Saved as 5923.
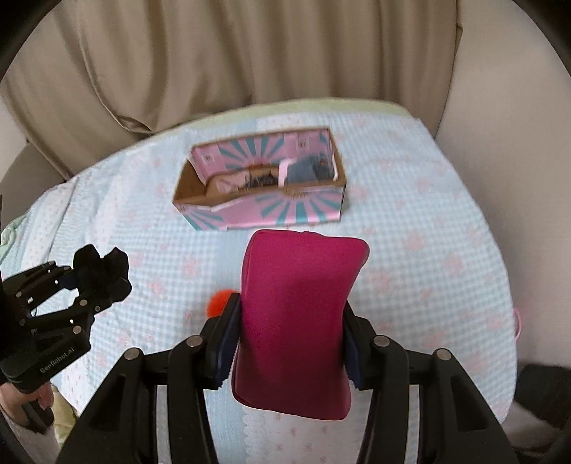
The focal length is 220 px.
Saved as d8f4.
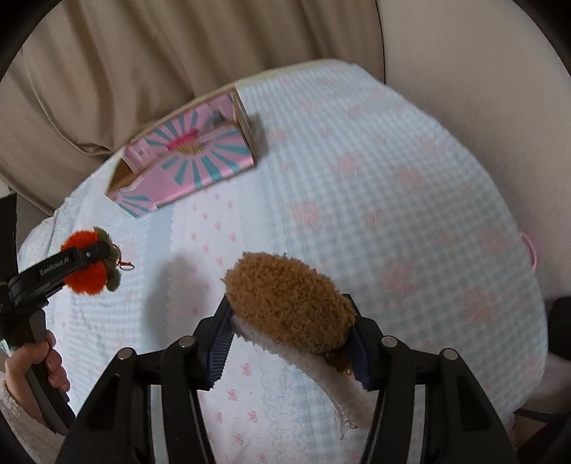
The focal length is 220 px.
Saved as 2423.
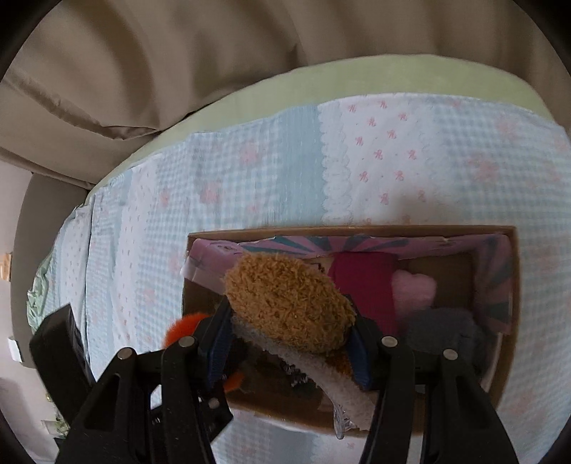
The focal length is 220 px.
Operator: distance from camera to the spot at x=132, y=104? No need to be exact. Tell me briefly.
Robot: 37 cm, roughly.
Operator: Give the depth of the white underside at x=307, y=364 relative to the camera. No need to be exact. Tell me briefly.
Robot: Approximately 8 cm.
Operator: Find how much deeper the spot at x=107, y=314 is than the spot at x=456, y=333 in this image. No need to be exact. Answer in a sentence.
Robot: The spot at x=107, y=314 is farther by 36 cm.
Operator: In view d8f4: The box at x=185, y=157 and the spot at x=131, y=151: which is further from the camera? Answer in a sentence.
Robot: The spot at x=131, y=151 is the more distant one.
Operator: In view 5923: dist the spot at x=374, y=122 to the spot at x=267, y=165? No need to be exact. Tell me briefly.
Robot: Somewhere around 37 cm.
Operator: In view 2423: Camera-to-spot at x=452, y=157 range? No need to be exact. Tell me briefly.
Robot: Maybe 21 cm.
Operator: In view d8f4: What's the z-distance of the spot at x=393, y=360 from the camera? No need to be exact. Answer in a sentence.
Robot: I'd say 6 cm.
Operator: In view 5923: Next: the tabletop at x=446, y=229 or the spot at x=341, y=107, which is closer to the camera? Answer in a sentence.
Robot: The tabletop at x=446, y=229 is in front.
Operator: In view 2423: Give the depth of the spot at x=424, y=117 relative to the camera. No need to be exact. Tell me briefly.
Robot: Roughly 23 cm from the viewpoint.
